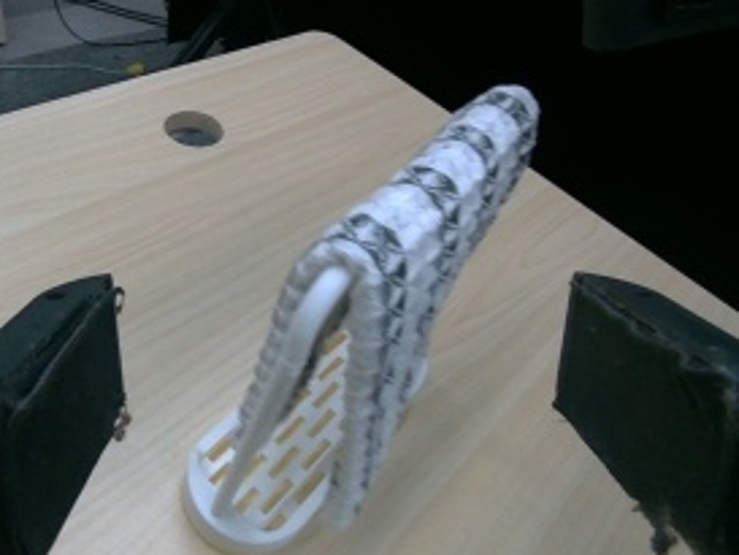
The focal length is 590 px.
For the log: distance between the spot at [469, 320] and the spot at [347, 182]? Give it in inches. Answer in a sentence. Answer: My estimate is 6.0 inches.
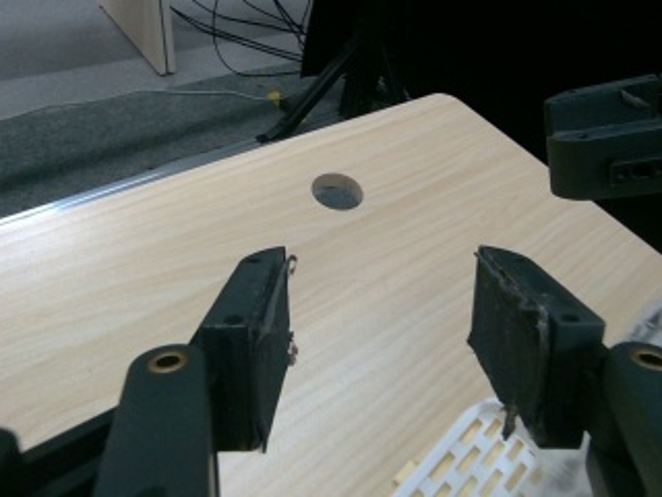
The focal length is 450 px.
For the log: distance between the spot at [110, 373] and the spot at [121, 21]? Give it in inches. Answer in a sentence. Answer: My estimate is 69.0 inches.
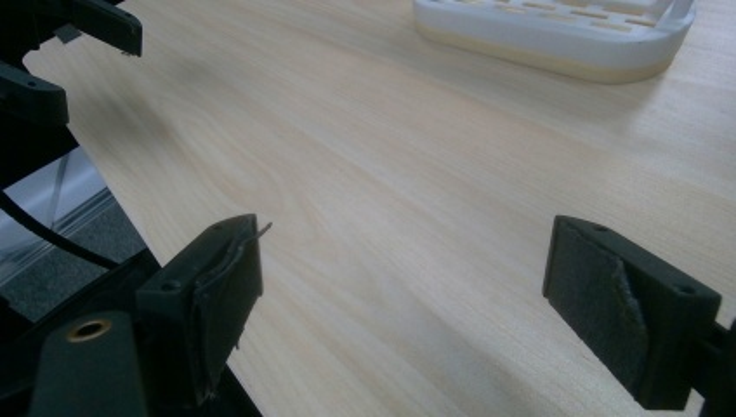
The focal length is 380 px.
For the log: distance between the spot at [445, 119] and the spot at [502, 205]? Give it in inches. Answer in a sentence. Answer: My estimate is 2.6 inches.
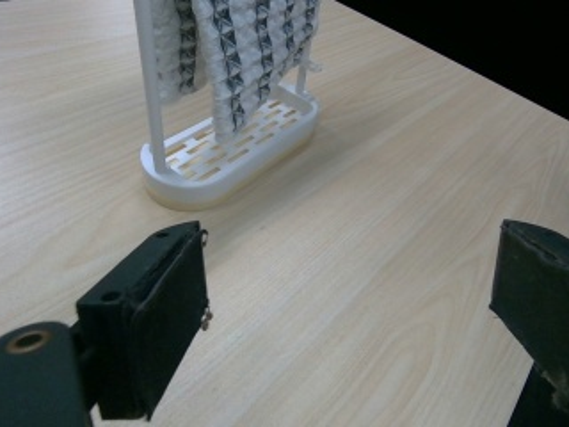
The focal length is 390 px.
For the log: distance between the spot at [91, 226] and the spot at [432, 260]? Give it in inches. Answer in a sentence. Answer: My estimate is 9.1 inches.
